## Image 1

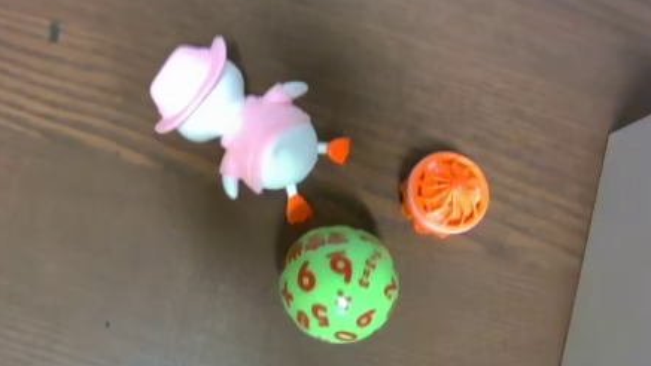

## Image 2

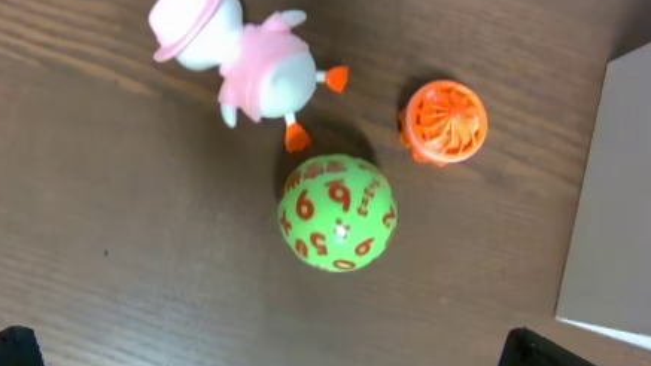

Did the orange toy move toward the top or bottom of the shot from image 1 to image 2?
top
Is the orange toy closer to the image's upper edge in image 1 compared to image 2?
no
